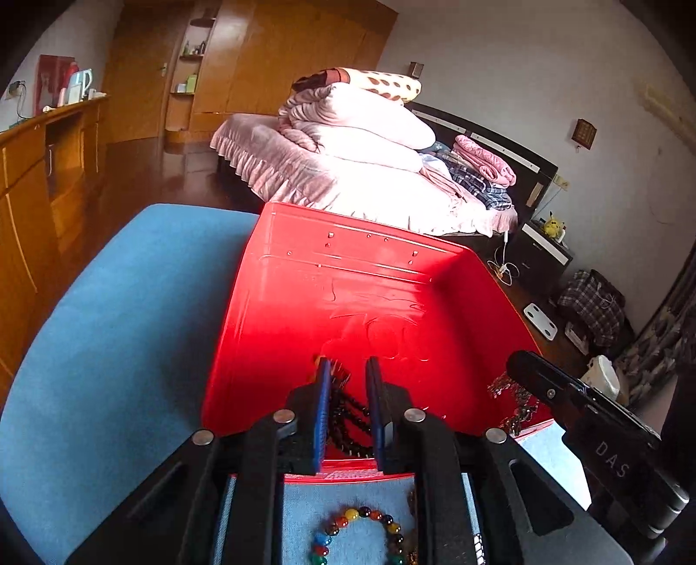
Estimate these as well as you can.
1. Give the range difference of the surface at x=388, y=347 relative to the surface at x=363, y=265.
-6.8 cm
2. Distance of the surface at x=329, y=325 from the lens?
24.0 cm
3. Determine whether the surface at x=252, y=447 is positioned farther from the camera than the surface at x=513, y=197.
Nope
